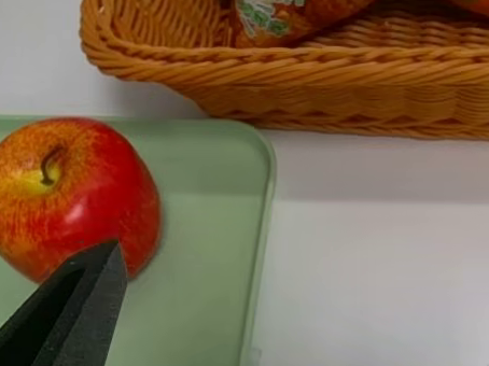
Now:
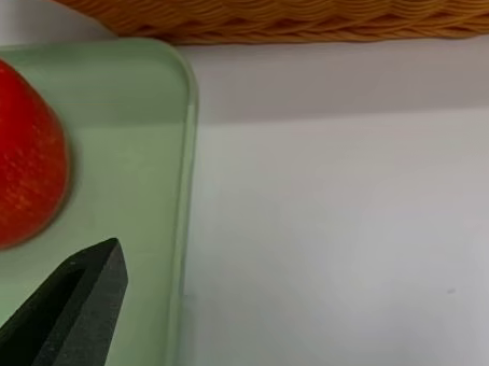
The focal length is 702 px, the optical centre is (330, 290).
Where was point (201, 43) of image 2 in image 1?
[282, 128]
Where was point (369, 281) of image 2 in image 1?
[418, 350]
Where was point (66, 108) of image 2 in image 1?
[159, 174]
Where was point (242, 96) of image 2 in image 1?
[315, 177]
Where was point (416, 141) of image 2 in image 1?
[467, 230]
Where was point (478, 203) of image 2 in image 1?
out of view
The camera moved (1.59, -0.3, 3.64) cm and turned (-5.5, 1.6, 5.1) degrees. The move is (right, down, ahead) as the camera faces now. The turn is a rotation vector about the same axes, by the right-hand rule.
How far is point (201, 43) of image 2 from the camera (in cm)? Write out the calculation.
In image 1: (282, 128)
Lens distortion: small
With the camera's turn undone = (282, 128) rotated by (5.5, -1.6, -5.1) degrees = (243, 61)
Disparity in x = 243 - 201 = 42 px
Pixels from centre = 243 - 330 = -87 px
Depth = (focal length × move right - pixels from centre × move ahead) / disparity = (702 × 1.59 - (-87) × 3.64) / 42 = (1116.18 - (-316.68)) / 42 = 1432.86 / 42 = 34.1 cm
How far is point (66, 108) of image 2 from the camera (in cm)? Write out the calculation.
In image 1: (159, 174)
Lens distortion: small
With the camera's turn undone = (159, 174) rotated by (5.5, -1.6, -5.1) degrees = (121, 120)
Disparity in x = 121 - 66 = 55 px
Pixels from centre = 121 - 330 = -209 px
Depth = (focal length × move right - pixels from centre × move ahead) / disparity = (702 × 1.59 - (-209) × 3.64) / 55 = (1116.18 - (-760.76)) / 55 = 1876.94 / 55 = 34.1 cm
